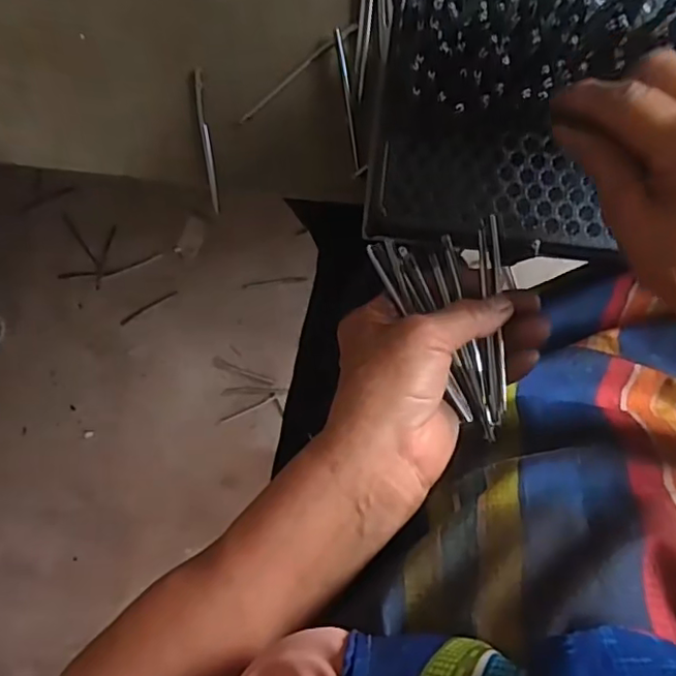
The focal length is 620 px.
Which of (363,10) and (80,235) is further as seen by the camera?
(80,235)

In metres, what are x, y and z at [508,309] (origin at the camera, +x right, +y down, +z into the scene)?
(0.087, -0.014, 0.313)

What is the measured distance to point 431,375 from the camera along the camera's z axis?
287 mm

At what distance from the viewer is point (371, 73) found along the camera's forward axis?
1.428 feet

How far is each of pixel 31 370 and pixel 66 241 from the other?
212 mm

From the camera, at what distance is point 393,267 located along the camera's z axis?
329 millimetres

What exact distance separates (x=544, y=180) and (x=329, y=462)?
0.205 metres

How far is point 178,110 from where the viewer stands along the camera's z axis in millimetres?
450

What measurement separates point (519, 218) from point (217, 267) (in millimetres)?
683

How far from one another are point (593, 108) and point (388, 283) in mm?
126

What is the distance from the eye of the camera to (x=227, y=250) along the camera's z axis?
3.169 ft

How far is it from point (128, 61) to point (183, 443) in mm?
642

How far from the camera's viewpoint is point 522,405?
1.225 ft

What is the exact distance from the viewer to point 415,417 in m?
0.281

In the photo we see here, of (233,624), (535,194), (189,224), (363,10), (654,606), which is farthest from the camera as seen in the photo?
(189,224)

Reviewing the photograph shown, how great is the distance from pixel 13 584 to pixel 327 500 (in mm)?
942

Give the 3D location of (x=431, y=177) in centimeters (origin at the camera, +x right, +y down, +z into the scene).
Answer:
(5.4, -9.3, 35.5)

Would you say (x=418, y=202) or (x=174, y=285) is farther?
(x=174, y=285)

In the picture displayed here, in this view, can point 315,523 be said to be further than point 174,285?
No

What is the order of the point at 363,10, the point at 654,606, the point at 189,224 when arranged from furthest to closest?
the point at 189,224 > the point at 363,10 > the point at 654,606

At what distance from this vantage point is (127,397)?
3.196 feet

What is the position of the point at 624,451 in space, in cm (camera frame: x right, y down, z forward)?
(14.2, 5.6, 30.5)

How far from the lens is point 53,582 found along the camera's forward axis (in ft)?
3.232
